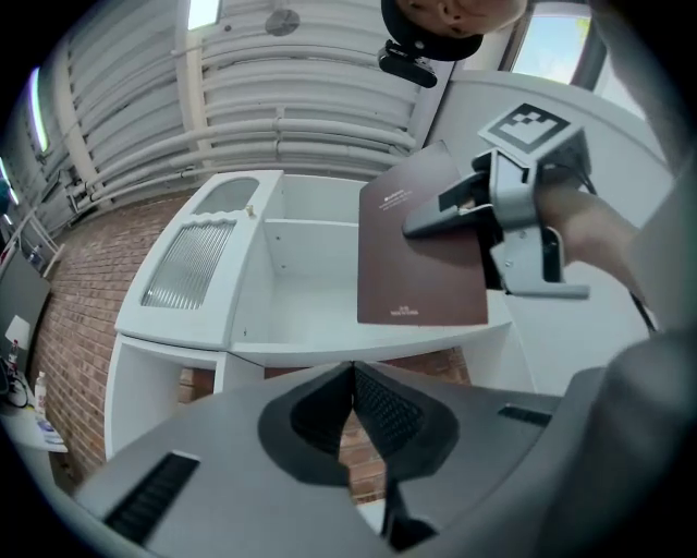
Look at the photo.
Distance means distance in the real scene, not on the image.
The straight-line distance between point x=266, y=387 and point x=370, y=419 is 6.6 centimetres.
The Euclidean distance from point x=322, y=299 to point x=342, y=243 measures 20.0 centimetres.
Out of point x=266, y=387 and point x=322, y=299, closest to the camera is point x=266, y=387.
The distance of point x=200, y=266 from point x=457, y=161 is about 136.9 centimetres.
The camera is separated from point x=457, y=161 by 82.1 centimetres.
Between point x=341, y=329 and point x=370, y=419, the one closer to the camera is point x=370, y=419.
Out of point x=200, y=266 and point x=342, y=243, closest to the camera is point x=200, y=266.
